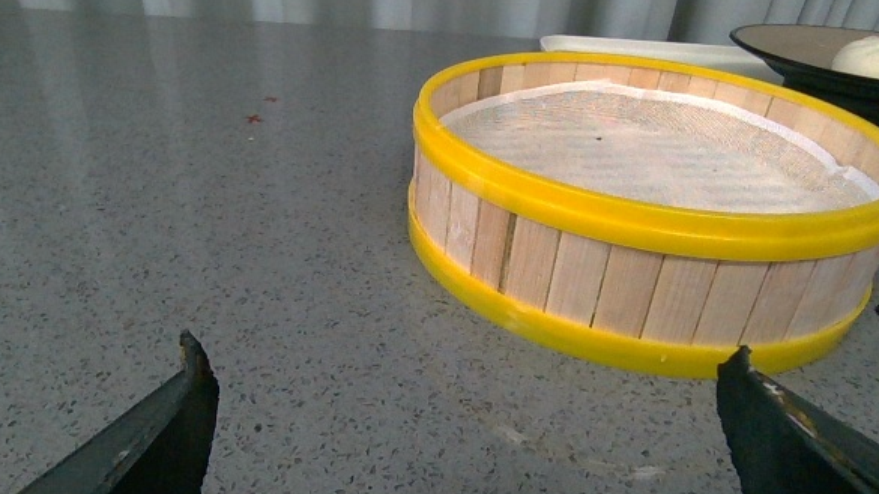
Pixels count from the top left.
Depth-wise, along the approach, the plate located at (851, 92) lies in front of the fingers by 29.0 cm.
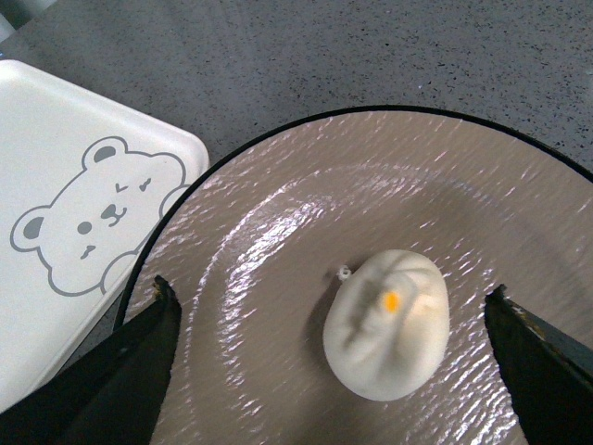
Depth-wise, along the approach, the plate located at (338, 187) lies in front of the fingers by 10.0 cm.
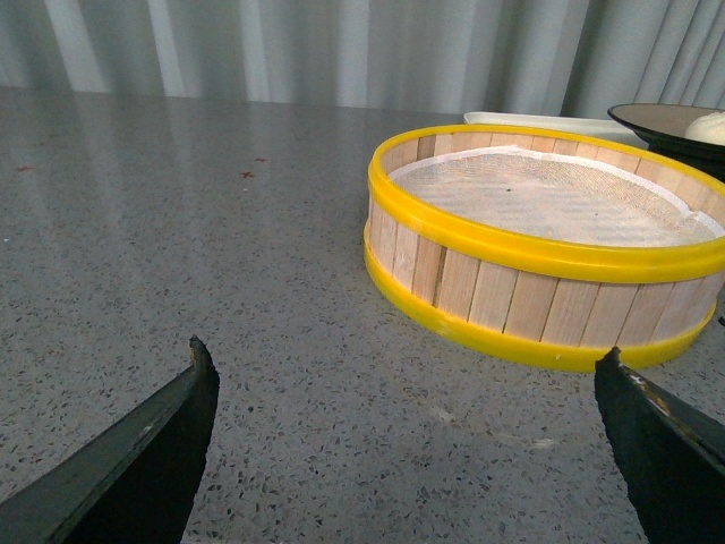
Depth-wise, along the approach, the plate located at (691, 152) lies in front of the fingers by 29.2 cm.
